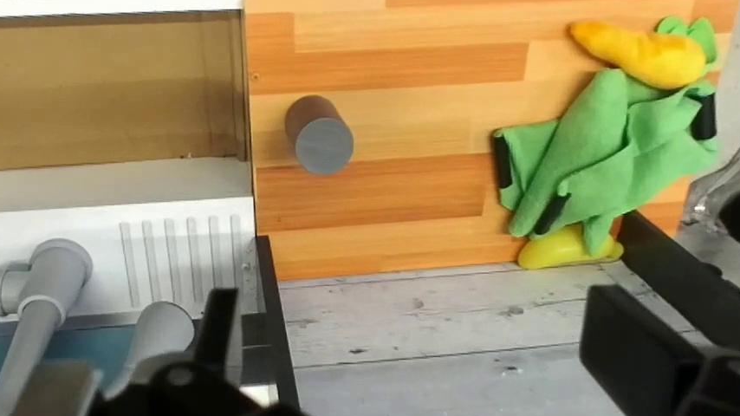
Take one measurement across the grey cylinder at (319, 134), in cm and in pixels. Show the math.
True size ≈ 3.9 cm
Opposite edges: (294, 147), (344, 122)
Apparent size = √((344 − 294)² + (147 − 122)²) = 56 px
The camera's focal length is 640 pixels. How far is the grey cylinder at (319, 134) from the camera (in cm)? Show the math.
Depth = focal length × true size / apparent size = 640 × 3.9 / 56 = 44.6 cm
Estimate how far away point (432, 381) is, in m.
0.448
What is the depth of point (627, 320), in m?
0.140
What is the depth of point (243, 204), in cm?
53.4
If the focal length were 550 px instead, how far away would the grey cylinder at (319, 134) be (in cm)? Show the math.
Depth = focal length × true size / apparent size = 550 × 3.9 / 56 = 38.3 cm
